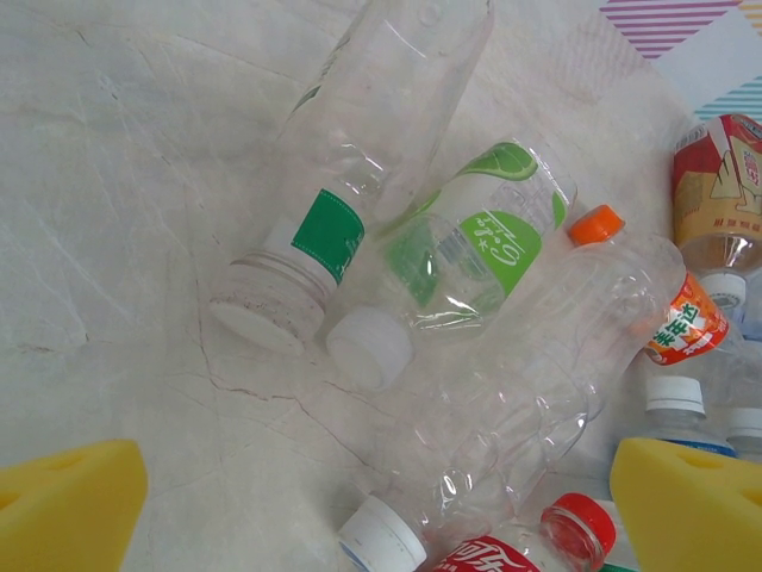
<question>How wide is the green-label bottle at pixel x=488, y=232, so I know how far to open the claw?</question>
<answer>6 cm.</answer>
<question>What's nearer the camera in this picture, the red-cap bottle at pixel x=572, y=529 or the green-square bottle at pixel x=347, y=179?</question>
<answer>The green-square bottle.</answer>
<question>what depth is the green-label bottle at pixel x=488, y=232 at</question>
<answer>20 cm.</answer>
